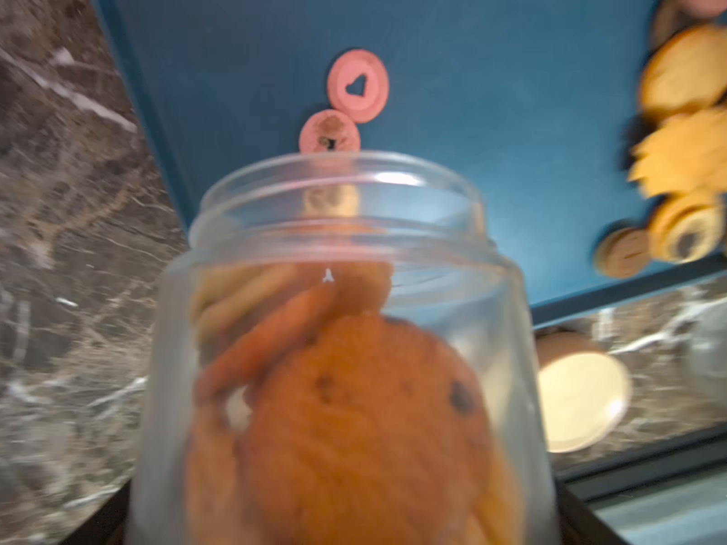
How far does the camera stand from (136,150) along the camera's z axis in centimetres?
15.3

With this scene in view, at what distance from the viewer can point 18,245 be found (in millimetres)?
157

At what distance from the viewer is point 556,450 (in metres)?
0.260

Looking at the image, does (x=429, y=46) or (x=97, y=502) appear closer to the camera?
(x=429, y=46)

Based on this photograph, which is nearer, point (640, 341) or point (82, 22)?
point (82, 22)

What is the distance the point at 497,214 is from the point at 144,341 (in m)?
0.232

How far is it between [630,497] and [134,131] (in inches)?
18.00

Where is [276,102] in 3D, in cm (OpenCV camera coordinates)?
(-4.5, -8.2, 15.3)

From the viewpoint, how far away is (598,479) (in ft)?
0.927

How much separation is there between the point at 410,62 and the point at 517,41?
0.057m

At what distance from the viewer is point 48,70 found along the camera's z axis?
0.136 metres

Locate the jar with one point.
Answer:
[336, 331]

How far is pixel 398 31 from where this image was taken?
0.152 metres

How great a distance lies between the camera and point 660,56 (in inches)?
6.57

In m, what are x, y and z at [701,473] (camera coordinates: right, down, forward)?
(0.289, 0.161, 0.293)

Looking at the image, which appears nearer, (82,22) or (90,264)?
(82,22)

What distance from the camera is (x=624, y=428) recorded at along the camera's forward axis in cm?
26.9

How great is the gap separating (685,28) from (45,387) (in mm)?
414
